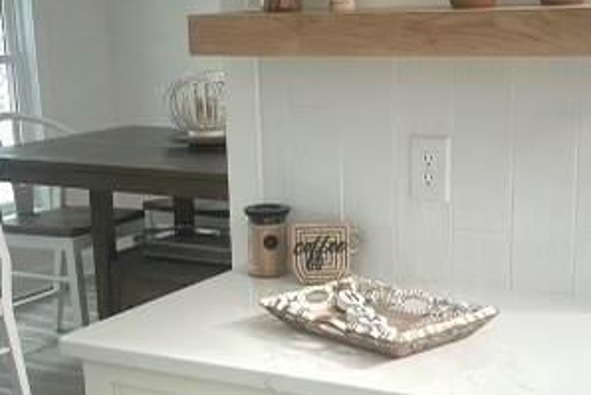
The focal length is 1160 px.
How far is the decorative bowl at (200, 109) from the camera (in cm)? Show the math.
Edges: (198, 72), (197, 145)
True span ≈ 24.5 cm
Span in the image = √((198 − 197)² + (145 − 72)²) = 73 px
Distance = focal length × true span ÷ span in the image = 1160 × 24.5 ÷ 73 = 389.3 cm
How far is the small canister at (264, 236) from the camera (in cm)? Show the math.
Edges: (266, 202), (266, 278)
True span ≈ 13.5 cm
Span in the image = 278 − 202 = 76 px
Distance = focal length × true span ÷ span in the image = 1160 × 13.5 ÷ 76 = 206.1 cm
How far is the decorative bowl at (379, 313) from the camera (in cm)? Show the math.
Edges: (269, 295), (470, 336)
True span ≈ 30.4 cm
Span in the image = √((470 − 269)² + (336 − 295)²) = 205 px
Distance = focal length × true span ÷ span in the image = 1160 × 30.4 ÷ 205 = 172.0 cm
